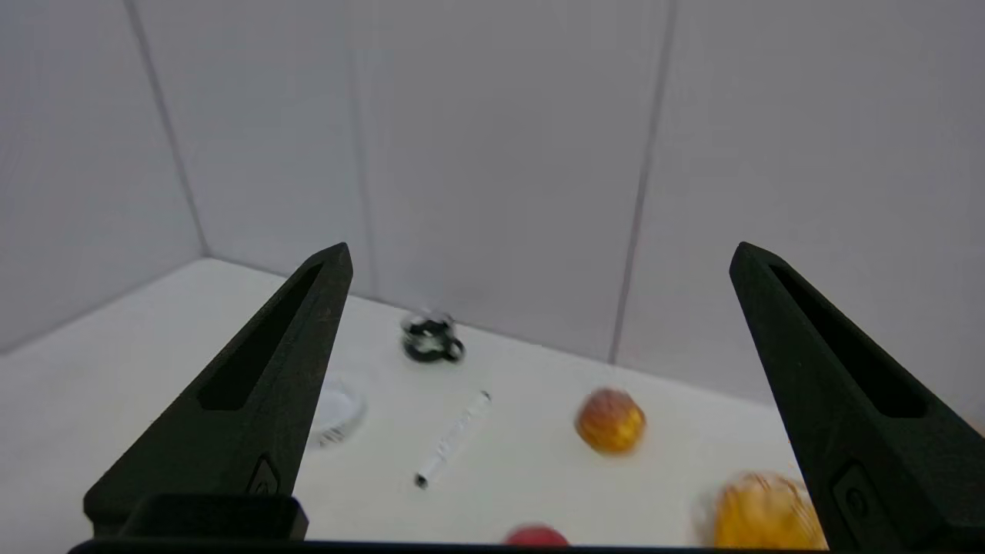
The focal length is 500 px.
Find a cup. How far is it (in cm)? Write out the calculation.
Pixel: (432, 338)
Edge pixels: (401, 336), (456, 336)
Span in the image = 456 - 401 = 55 px
Physical span ≈ 7.8 cm
Depth = focal length × physical span / span in the image = 500 × 7.8 / 55 = 70.9 cm
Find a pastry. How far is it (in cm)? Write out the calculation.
Pixel: (611, 422)
Edge pixels: (586, 397), (635, 446)
Span in the image = √((635 - 586)² + (446 - 397)²) = 69 px
Physical span ≈ 7.6 cm
Depth = focal length × physical span / span in the image = 500 × 7.6 / 69 = 55.1 cm
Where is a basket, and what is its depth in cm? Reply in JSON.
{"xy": [759, 511], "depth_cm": 46.0}
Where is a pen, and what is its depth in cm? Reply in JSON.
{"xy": [452, 440], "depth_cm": 59.1}
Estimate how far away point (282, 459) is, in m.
0.080
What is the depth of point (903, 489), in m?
0.065
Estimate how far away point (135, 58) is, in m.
0.780
